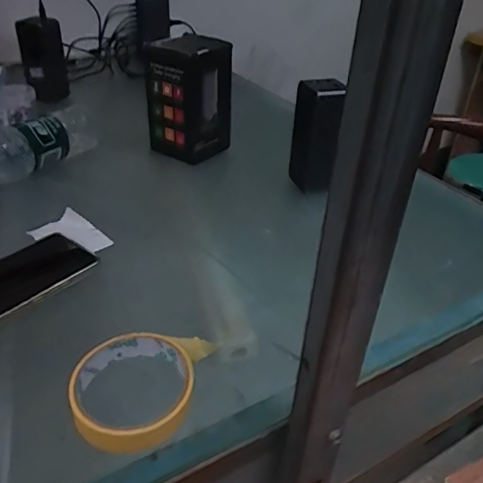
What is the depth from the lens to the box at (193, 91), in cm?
67.0
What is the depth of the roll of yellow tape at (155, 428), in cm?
34.2
